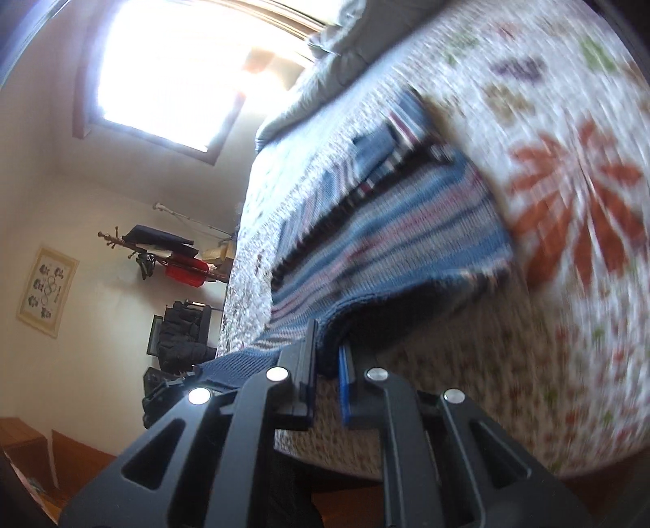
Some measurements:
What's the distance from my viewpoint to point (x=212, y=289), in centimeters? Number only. 255.8
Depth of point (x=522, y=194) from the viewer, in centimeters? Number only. 16.8
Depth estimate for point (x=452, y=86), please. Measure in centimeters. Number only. 27.5
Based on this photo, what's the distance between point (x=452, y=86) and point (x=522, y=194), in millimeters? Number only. 240
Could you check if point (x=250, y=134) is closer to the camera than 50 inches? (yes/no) No
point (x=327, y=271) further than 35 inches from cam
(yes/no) No
